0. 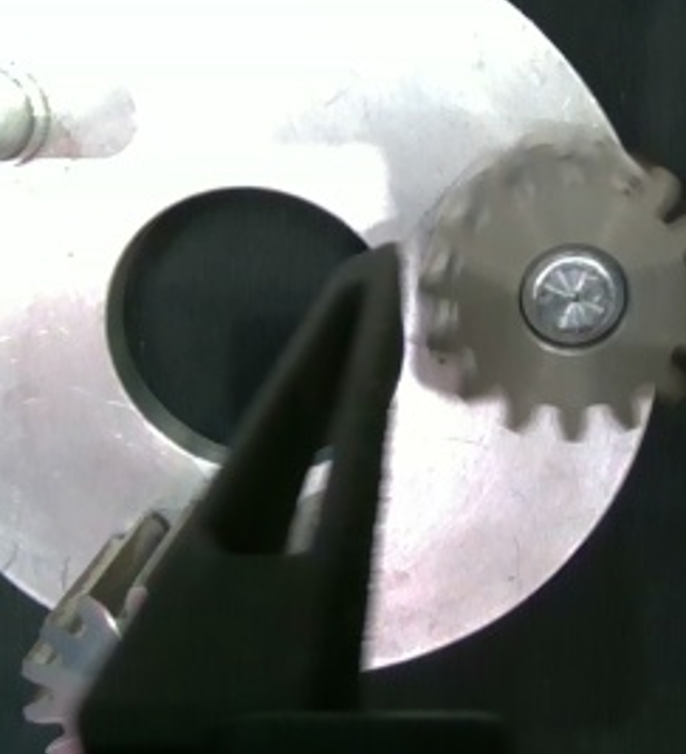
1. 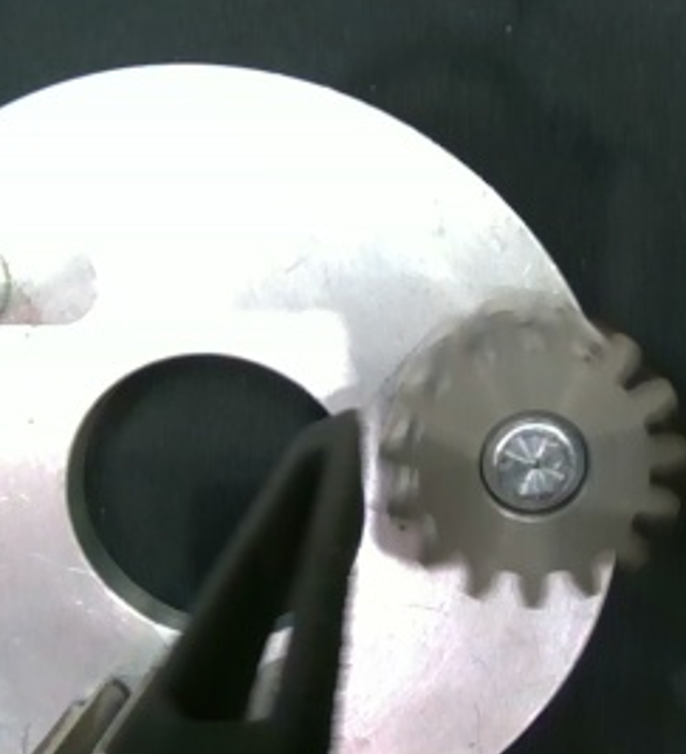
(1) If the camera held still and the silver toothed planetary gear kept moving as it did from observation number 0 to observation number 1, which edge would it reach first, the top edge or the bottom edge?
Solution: the bottom edge
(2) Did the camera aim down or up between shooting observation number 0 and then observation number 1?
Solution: up
